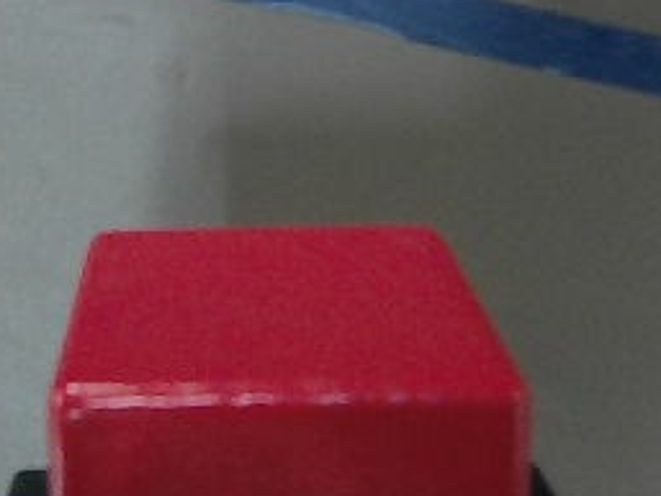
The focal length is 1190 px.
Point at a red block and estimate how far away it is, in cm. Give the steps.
Location: (291, 407)
Opposite edges: (52, 471), (528, 471)
Apparent span = 528 - 52 = 476 px
Physical span: about 5.2 cm
Distance = focal length * physical span / apparent span = 1190 * 5.2 / 476 = 13.0 cm
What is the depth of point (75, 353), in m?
0.137
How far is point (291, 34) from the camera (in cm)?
20.8
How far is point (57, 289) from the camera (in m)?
0.223
